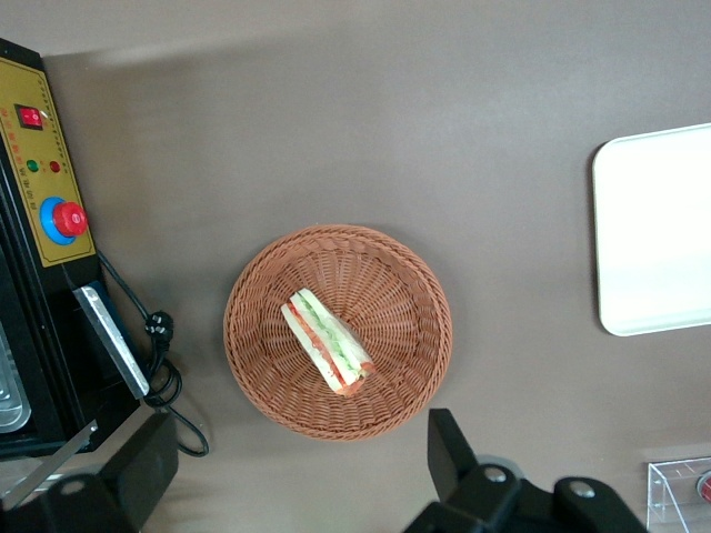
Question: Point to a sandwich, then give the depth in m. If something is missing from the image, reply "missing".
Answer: column 326, row 340, 0.519 metres

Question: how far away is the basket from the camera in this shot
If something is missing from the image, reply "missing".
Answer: It's roughly 0.557 metres from the lens.

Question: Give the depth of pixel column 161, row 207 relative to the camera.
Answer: About 0.577 metres from the camera.

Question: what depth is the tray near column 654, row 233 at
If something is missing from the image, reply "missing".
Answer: 0.564 metres, roughly.

